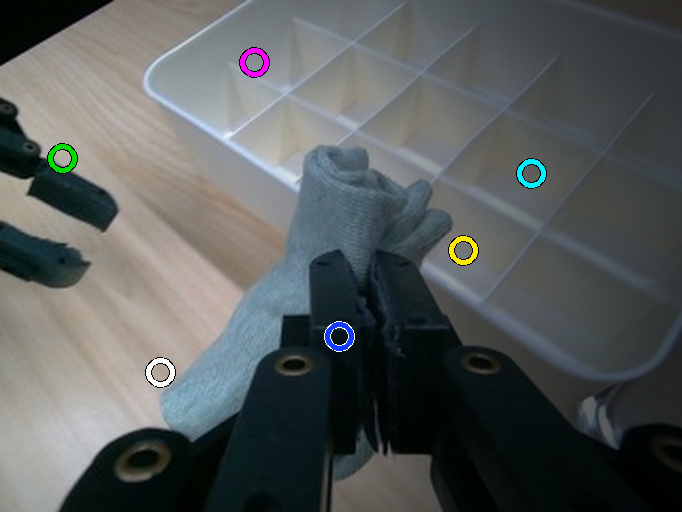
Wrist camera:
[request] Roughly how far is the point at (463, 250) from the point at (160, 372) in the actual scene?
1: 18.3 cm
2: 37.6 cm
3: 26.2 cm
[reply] 1
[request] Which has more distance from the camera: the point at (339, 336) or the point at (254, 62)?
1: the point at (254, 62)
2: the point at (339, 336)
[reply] 1
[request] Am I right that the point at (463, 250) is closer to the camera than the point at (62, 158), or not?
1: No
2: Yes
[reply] 2
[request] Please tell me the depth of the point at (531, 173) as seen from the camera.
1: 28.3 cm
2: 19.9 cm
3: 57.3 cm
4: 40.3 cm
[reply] 1
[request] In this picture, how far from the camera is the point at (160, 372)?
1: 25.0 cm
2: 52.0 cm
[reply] 1
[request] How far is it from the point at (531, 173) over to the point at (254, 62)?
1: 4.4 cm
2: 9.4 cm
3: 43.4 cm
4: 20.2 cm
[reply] 4
